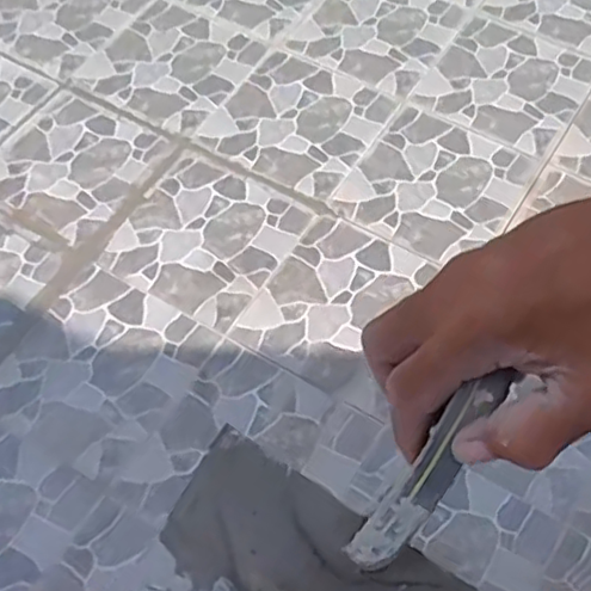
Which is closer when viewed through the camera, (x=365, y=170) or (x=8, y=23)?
(x=365, y=170)

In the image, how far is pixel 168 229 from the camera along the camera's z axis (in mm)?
1729

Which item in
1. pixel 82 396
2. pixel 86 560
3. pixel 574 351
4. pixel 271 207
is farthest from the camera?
pixel 271 207

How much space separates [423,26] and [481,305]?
186.4 centimetres

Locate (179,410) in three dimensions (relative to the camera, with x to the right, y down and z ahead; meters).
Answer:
(-0.231, 0.233, 1.521)

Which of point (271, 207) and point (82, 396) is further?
point (271, 207)

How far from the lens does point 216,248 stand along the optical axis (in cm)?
170.4

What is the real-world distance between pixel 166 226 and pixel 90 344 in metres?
0.323

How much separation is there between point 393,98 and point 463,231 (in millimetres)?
422

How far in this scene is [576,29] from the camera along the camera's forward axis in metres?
1.935

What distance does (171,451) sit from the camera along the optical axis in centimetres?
148.0

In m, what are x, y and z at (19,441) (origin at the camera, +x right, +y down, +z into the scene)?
(-0.540, 0.290, 1.519)

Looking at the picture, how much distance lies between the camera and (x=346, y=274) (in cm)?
163.9

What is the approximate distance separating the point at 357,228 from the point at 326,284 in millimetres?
165

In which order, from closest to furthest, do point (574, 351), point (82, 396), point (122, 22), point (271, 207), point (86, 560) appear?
point (574, 351) → point (86, 560) → point (82, 396) → point (271, 207) → point (122, 22)

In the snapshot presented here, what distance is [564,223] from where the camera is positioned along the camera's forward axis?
0.287 meters

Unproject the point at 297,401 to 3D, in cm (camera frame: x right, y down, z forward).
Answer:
(0.7, 22.1, 153.1)

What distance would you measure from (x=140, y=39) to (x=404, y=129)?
27.28 inches

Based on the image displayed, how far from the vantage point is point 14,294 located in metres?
1.675

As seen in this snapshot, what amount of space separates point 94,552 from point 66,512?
10.0cm

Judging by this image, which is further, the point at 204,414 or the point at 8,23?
the point at 8,23

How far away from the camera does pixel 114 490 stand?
145.7 cm

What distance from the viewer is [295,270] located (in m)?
1.665
